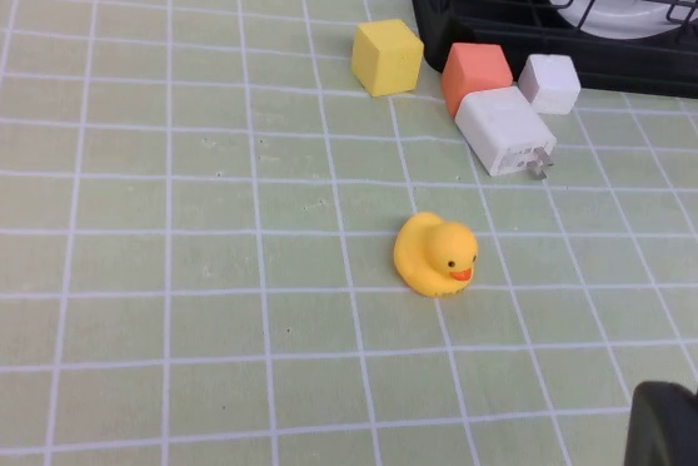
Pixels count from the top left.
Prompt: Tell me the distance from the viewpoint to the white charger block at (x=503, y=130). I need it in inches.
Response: Roughly 19.2 in.

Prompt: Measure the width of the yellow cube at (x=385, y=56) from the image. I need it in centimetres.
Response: Roughly 4.9 cm.

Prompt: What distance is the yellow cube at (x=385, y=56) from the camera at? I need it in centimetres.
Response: Roughly 49.9 cm.

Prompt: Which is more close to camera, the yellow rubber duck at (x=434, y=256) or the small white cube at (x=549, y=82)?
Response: The yellow rubber duck.

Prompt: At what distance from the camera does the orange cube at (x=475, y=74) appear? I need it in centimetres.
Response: Roughly 50.7 cm.

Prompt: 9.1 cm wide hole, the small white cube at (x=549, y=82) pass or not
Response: Yep.

